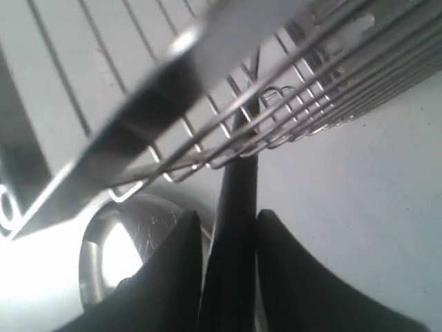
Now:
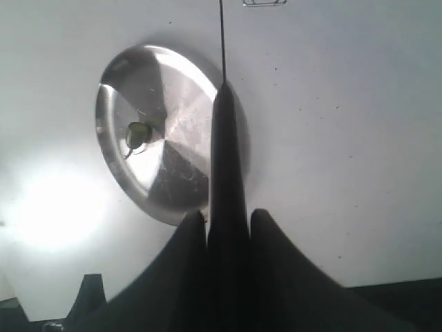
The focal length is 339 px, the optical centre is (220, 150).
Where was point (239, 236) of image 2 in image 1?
on the gripper
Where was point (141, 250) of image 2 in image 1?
out of view
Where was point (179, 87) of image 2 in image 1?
hidden
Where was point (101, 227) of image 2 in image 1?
out of view
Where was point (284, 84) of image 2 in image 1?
hidden
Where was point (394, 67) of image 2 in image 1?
out of view
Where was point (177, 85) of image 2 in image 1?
hidden
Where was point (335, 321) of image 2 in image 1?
on the gripper
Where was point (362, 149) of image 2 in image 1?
out of view
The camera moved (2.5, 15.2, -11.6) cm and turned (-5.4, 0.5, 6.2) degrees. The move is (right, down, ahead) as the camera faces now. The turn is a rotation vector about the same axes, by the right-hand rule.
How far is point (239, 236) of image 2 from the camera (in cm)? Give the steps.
Match in image 1: it moves with the camera, so can't triangulate
Depth by eye ≈ 9.8 cm
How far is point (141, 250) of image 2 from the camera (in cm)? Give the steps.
Match in image 1: out of view, so can't triangulate
Depth by eye ≈ 59.6 cm
